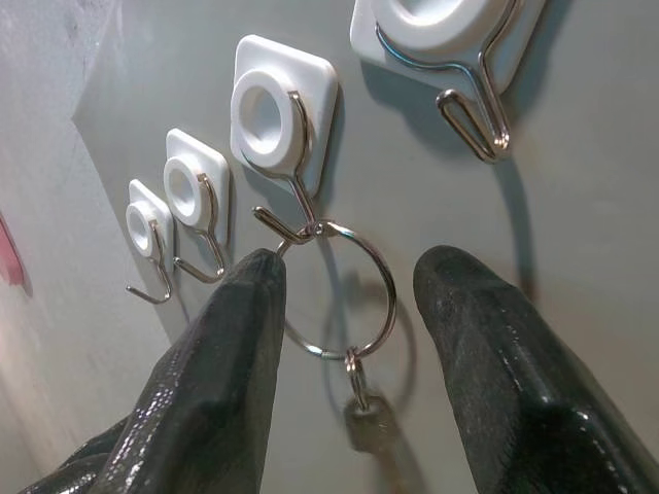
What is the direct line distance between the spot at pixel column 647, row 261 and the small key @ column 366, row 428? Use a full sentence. From the spot at pixel column 647, row 261 to the small key @ column 366, row 428 it is 10.8 cm.
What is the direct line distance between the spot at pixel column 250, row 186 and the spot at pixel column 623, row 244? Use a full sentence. From the spot at pixel column 250, row 186 to the spot at pixel column 623, row 244 it is 11.6 cm.
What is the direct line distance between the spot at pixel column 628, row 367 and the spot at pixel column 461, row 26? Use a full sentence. From the spot at pixel column 628, row 367 to the spot at pixel column 461, row 26 it is 7.7 cm.
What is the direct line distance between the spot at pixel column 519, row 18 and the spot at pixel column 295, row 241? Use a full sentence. From the spot at pixel column 519, row 18 to the spot at pixel column 295, row 241 it is 8.7 cm.
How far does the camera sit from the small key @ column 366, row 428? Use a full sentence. The camera is separated from the small key @ column 366, row 428 by 15.2 cm.
